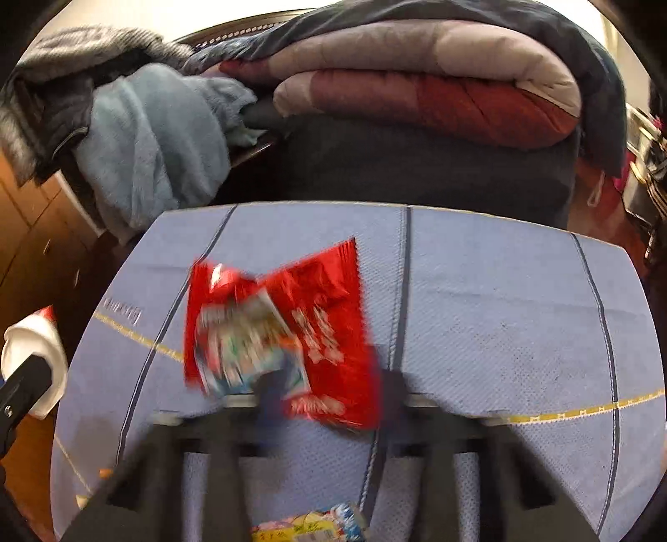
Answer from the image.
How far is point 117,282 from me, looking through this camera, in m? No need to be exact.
0.22m
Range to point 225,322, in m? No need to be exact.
0.12m
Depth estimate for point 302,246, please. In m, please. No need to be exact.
0.19m
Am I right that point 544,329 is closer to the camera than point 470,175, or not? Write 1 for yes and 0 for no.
1
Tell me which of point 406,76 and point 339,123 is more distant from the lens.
point 339,123
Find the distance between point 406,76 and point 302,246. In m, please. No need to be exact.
0.29m
